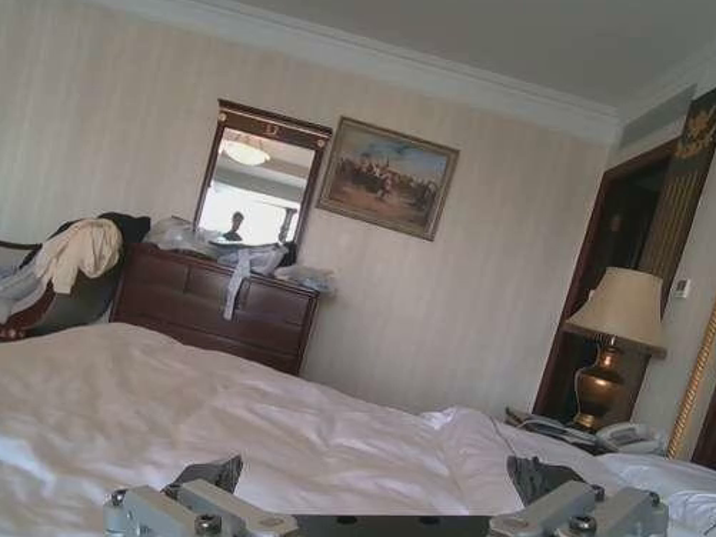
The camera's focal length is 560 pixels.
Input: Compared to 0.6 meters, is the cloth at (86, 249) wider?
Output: No.
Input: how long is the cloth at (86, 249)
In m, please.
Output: 0.5
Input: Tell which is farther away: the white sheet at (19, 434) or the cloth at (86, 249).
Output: cloth
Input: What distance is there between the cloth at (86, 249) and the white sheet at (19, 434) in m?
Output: 2.5
